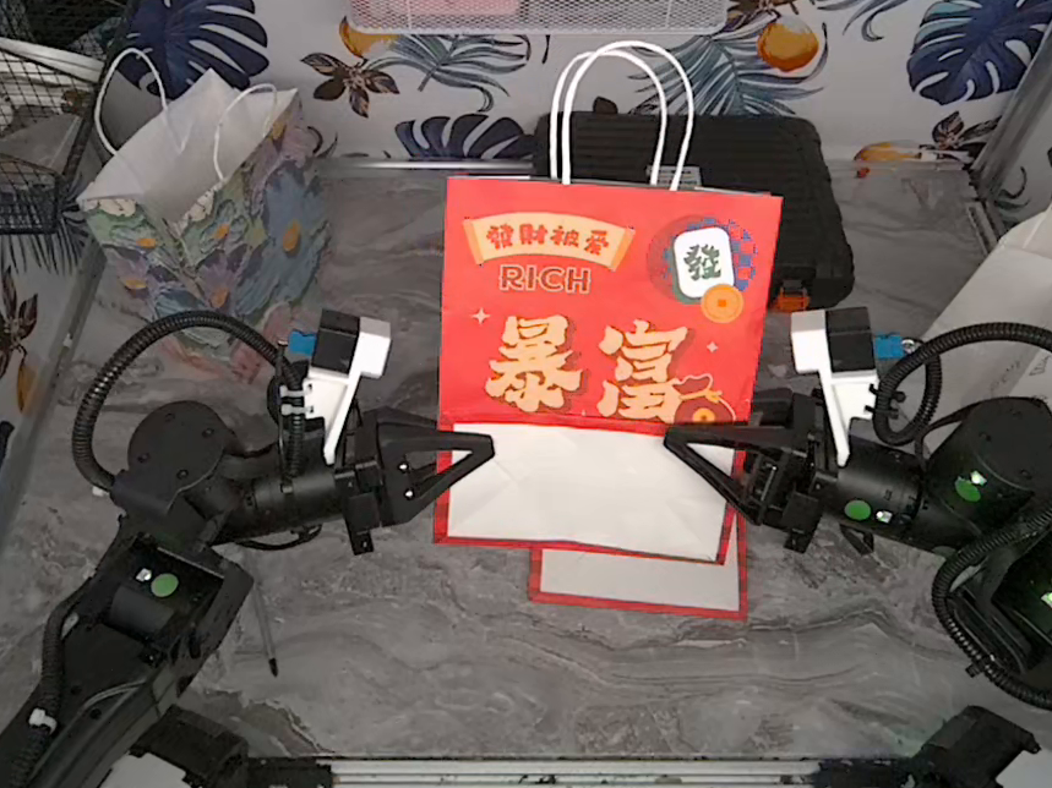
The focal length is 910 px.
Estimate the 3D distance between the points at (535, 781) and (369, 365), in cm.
45.2
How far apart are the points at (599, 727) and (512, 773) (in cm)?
8.5
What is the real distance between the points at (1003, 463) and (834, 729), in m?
0.437
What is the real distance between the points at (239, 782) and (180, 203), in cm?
48.4
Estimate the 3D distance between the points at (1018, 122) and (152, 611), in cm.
113.5
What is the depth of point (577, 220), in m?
0.576
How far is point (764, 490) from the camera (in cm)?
58.0
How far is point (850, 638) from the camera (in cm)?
85.9
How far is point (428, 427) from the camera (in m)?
0.618
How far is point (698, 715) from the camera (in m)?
0.817
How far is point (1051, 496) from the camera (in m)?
0.487
